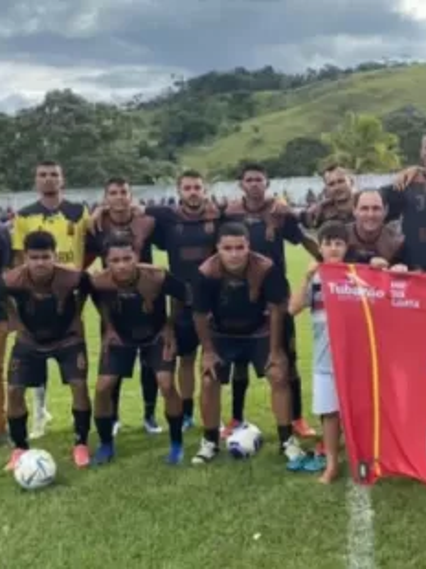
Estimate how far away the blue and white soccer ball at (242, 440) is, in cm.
698.8
